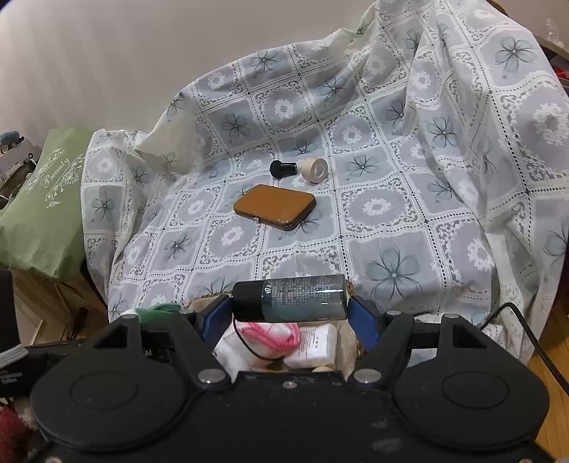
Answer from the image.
which is wider irl, the tape roll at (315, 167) or the brown case at (281, 208)?
Answer:
The brown case.
Considering only the image's vertical axis, to reach the brown case at (281, 208), which way does the dark bottle need to move?
Answer:
Up.
hey, quick one: if someone slid the dark bottle over to the brown case at (281, 208), would it be getting closer to the camera or farther from it?
Answer:
Farther.
To head to the tape roll, should the dark bottle move down or up in the image?
Answer:
Up.
